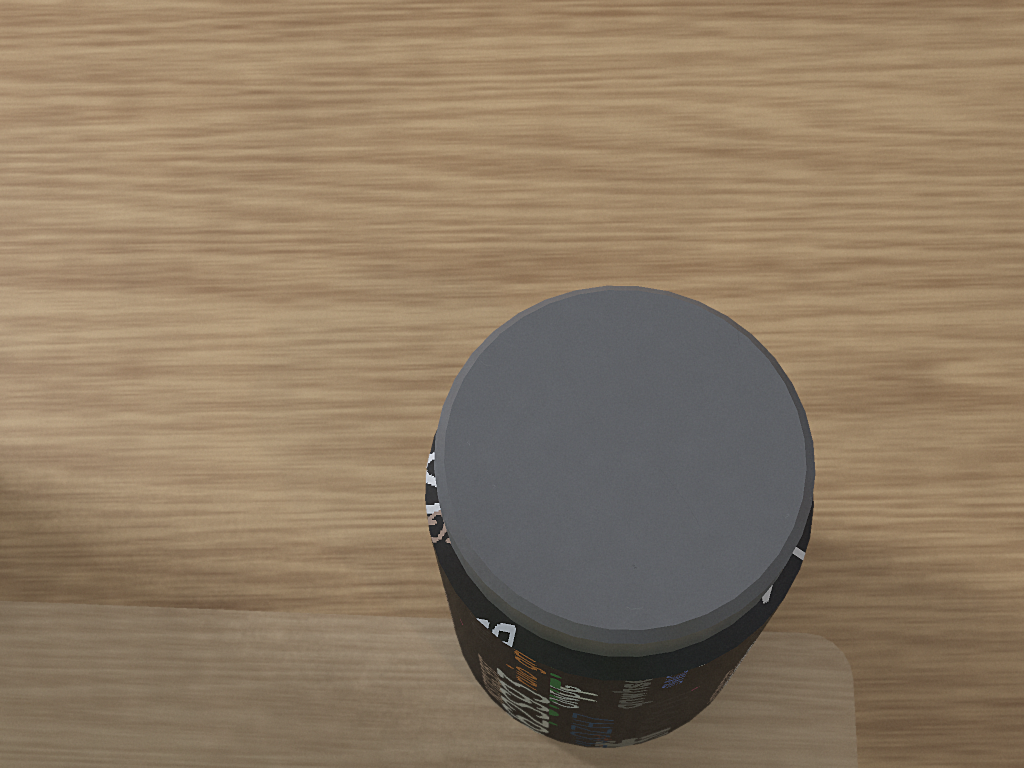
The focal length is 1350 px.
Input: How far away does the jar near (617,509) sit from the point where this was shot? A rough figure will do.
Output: 10 inches
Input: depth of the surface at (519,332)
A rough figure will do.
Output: 10 inches
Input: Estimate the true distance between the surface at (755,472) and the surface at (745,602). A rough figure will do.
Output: 1 inch
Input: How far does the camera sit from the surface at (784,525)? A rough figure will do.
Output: 10 inches
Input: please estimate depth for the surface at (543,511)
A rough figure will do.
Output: 10 inches
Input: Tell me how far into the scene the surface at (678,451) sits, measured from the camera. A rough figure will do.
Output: 10 inches
